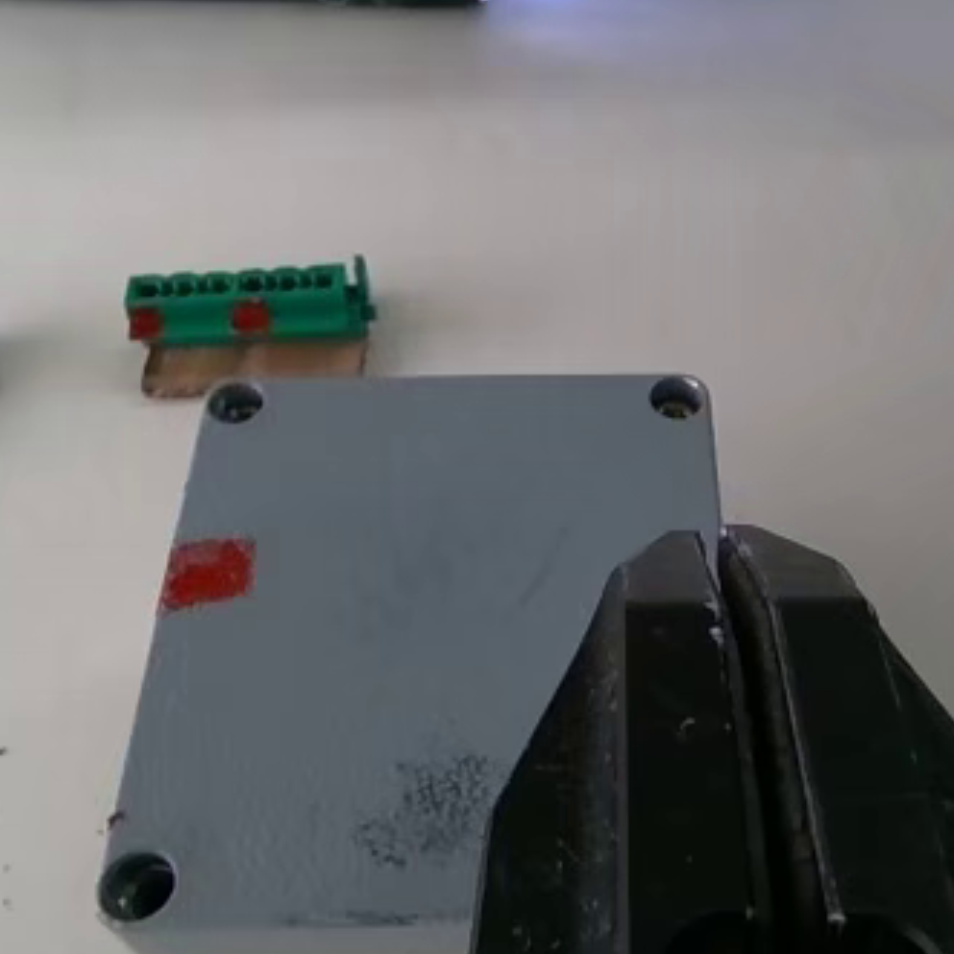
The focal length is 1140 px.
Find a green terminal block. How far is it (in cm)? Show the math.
Location: (229, 306)
Opposite edges: (129, 316), (370, 296)
Size in pixels = √((370 - 129)² + (316 - 296)²) = 242 px
Physical size ≈ 4.8 cm
Depth = focal length · physical size / size in pixels = 1140 · 4.8 / 242 = 22.6 cm
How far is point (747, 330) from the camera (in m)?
0.25
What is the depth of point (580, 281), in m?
0.26
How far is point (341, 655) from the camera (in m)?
0.14
